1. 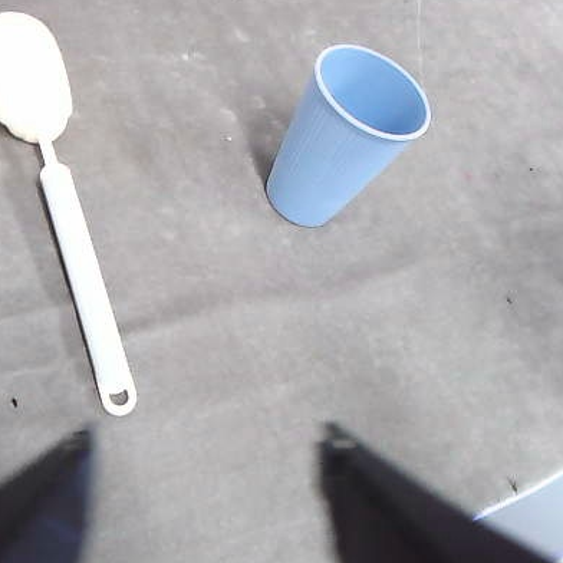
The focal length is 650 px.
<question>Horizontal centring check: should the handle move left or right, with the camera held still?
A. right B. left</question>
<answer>A</answer>
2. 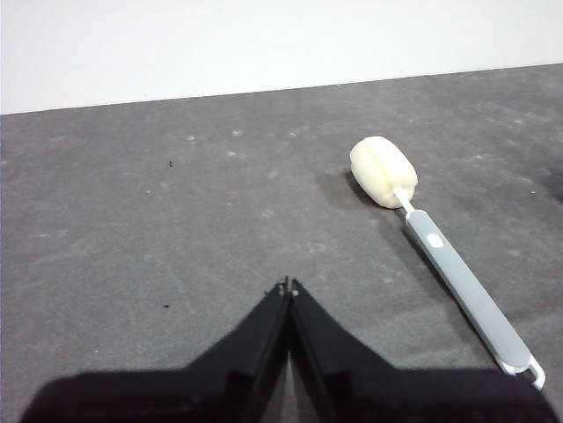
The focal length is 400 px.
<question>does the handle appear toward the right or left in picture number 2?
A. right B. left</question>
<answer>A</answer>
